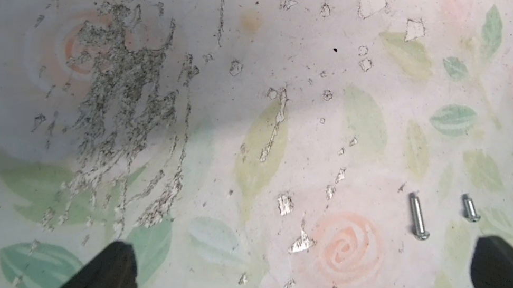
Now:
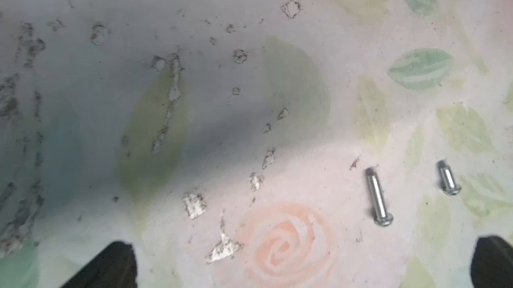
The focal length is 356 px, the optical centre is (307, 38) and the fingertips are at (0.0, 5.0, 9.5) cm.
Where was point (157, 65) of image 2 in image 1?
[270, 94]
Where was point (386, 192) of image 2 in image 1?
[423, 213]
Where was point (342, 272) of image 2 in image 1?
[386, 275]
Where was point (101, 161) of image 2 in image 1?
[225, 161]
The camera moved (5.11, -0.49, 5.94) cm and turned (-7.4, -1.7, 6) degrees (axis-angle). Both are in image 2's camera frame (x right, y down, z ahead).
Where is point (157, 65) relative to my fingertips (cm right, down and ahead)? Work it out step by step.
Match in image 1: (270, 94)
Lens distortion: small
Corrected for the turn = (270, 94) rotated by (7.4, 1.7, -6) degrees = (285, 51)
Shift in x = 285 - 157 = 128 px
Pixels from centre = 285 - 307 = -22 px
Depth = (focal length · move right - pixels from centre · move ahead) / shift = (356 · 5.11 - (-22) · 5.94) / 128 = (1819.16 - (-130.68)) / 128 = 1949.84 / 128 = 15.2 cm
Right of the camera = (x - centre x) · depth / focal length = (157 - 307) · 15.2 / 356 = -6.4 cm
Down from the camera = (y - centre y) · depth / focal length = (65 - 38) · 15.2 / 356 = 1.2 cm
From the fingertips = (right, down, depth) - fingertips = (-6.4, 1.2, 15.2) - (0.0, 5.0, 9.5) = (-6.4, -3.8, 5.7) cm
If I closed now, would that point be between the fingertips? no
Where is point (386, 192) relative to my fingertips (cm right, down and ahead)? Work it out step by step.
Match in image 1: (423, 213)
Lens distortion: small
Corrected for the turn = (423, 213) rotated by (7.4, 1.7, -6) degrees = (443, 148)
Shift in x = 443 - 386 = 57 px
Pixels from centre = 443 - 307 = 136 px
Depth = (focal length · move right - pixels from centre · move ahead) / shift = (356 · 5.11 - 136 · 5.94) / 57 = (1819.16 - 807.84) / 57 = 1011.32 / 57 = 17.7 cm
Right of the camera ≈ 3.9 cm
Down from the camera ≈ 7.1 cm
From the fingertips = (right, down, depth) - fingertips = (3.9, 7.1, 17.7) - (0.0, 5.0, 9.5) = (3.9, 2.1, 8.2) cm
If I closed now, would that point be between the fingertips? no
